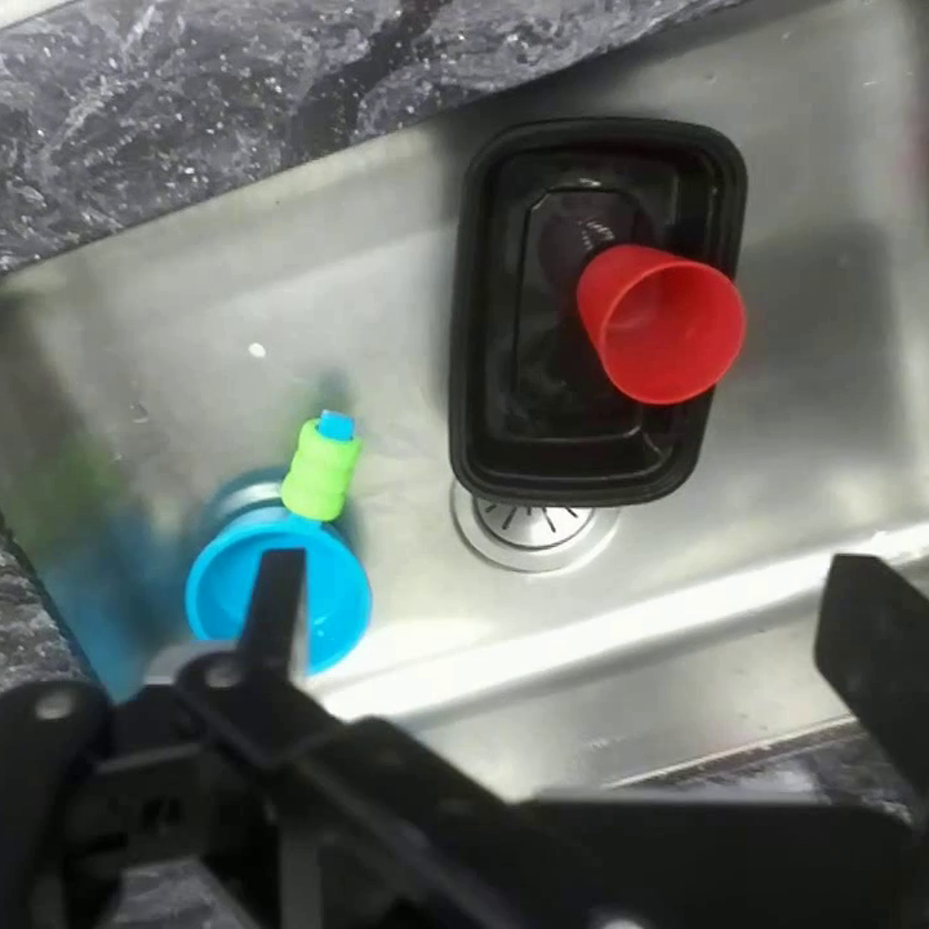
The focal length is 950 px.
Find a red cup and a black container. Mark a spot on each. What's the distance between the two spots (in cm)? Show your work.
Red cup: pixel (669, 330), depth ≈ 53.5 cm
Black container: pixel (591, 466), depth ≈ 59.1 cm
Difference across the image ≈ 8.3 cm
Depth difference = 59.1 - 53.5 = 5.6 cm
Straight-line distance = sqrt(difference across the image^2 + depth difference^2) = sqrt(8.3^2 + 5.6^2) = 10.0 cm
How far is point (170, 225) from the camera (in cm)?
54.2
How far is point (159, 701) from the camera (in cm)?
11.6
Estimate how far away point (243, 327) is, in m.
0.574
